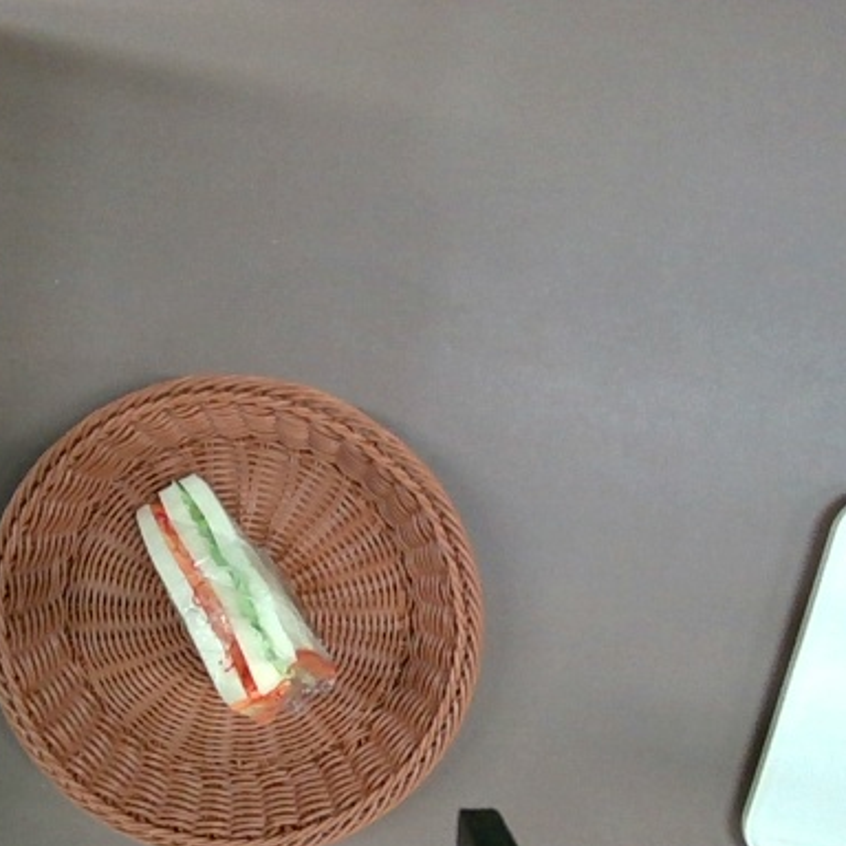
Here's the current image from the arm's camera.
(1) Real dimensions only: which is smaller, the sandwich or the basket @ (89, 728)?
Solution: the sandwich
(2) To bring the basket @ (89, 728) over to the sandwich, does the robot need to move it down or up in the image?
Solution: up
(3) If the basket @ (89, 728) stays put, which way does the sandwich go to reach it, right or left?
Solution: left
